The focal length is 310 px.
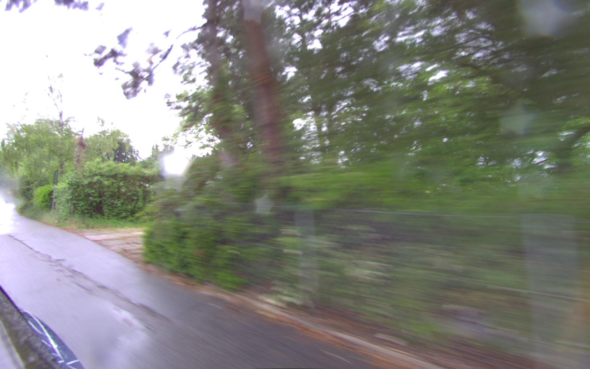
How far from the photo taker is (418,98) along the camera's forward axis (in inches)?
102

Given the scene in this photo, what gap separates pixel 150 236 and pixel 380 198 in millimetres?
9142

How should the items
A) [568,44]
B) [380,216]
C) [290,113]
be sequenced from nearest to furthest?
[568,44] < [380,216] < [290,113]

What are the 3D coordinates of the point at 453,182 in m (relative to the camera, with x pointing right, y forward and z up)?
(6.60, 12.40, 0.05)

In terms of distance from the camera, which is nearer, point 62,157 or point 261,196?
point 261,196

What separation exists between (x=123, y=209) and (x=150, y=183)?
1868 mm

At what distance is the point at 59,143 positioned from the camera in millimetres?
18071

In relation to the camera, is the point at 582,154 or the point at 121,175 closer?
the point at 582,154

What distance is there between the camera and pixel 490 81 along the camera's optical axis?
2.68 meters

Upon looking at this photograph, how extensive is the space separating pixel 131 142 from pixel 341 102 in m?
22.5

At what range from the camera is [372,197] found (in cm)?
342

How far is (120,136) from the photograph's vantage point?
20.8 meters

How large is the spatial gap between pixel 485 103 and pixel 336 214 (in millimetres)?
1782

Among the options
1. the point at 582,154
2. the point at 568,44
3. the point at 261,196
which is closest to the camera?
the point at 582,154

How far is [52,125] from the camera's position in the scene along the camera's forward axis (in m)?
18.6

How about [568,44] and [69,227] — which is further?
[69,227]

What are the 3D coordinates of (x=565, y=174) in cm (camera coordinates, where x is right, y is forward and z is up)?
(162, 181, 5)

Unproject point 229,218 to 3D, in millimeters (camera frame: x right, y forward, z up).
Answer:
(-962, 4844, -533)

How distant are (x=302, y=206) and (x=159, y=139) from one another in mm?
15651

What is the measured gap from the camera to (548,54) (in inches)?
80.2

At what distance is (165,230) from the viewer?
13.3 m

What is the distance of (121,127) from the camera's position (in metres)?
22.3

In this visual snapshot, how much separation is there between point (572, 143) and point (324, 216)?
2.53 metres
